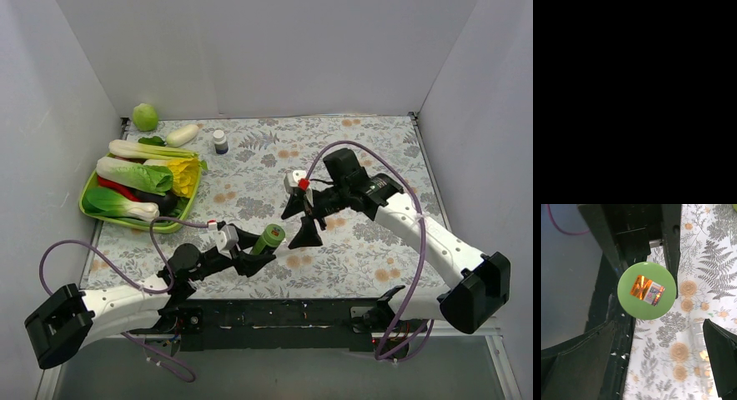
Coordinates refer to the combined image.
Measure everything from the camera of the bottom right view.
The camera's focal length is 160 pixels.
my fingertips and the pill strip @ (x=701, y=343), less than 48 centimeters apart? (Y/N)
=> Y
